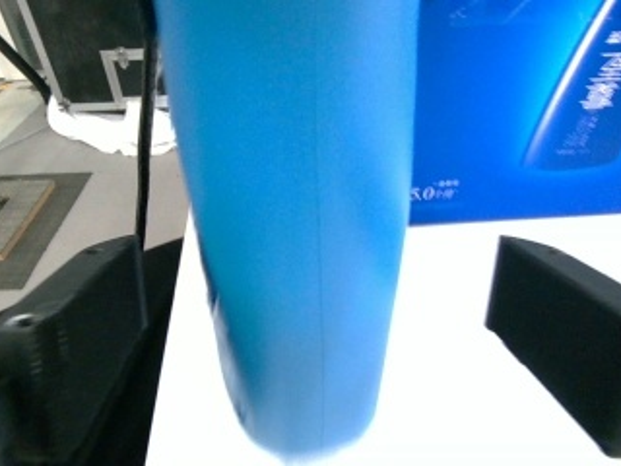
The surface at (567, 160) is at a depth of 0.296m.
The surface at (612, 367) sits 0.079m from the camera.
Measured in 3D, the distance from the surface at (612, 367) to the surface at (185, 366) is 0.201m.
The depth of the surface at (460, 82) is 0.253m.
